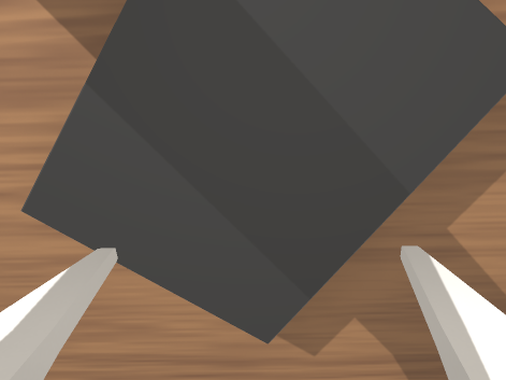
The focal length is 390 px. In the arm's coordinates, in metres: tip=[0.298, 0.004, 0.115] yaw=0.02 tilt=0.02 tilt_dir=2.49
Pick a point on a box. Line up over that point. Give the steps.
Box: at (266, 135)
Spot straight below the gripper: (272, 163)
Error right in the image ≈ -0.003 m
Error up in the image ≈ 0.014 m
Image right, in the arm's axes = (cos(yaw), sin(yaw)) = (cos(0.02), sin(0.02)) = (1.000, 0.020)
Image up, in the arm's axes = (-sin(yaw), cos(yaw)) = (-0.020, 1.000)
Move = error right · image right + error up · image up = -0.003 · (1.000, 0.020) + 0.014 · (-0.020, 1.000) = (-0.003, 0.014) m
Goal = tip + move = (0.298, 0.004) + (-0.003, 0.014) = (0.295, 0.018) m
Distance to move = √((-0.003)² + 0.014²) = 0.014 m
Lined up to begin with (within 0.02 m)? 0.014 < 0.02, so yes
